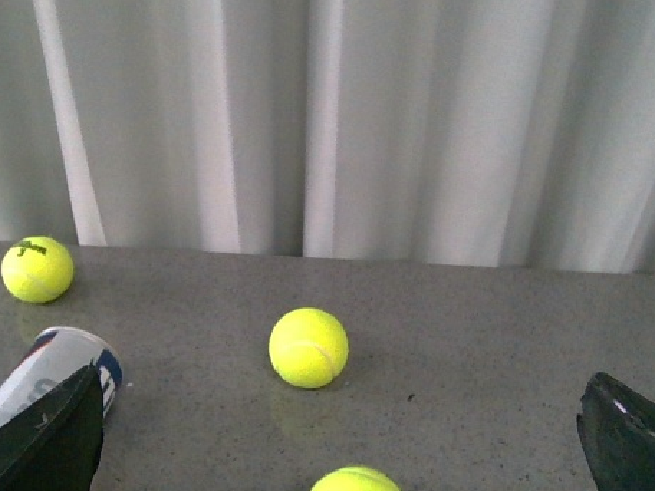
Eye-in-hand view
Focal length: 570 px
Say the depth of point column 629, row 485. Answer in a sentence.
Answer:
The camera is 9.0 cm from point column 629, row 485.
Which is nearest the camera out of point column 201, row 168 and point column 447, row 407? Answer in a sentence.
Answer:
Point column 447, row 407 is in front.
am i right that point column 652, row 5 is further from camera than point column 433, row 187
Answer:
no
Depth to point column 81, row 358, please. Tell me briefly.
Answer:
Close to 41.1 cm.
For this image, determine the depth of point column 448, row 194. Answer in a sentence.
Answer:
The depth is 67.4 cm.
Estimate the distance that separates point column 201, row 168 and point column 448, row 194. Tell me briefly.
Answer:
About 28.7 cm.
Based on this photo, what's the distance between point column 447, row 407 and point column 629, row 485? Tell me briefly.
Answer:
Somewhere around 41.8 cm.
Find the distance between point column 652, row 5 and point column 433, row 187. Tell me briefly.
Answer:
Roughly 27.0 cm in a straight line.
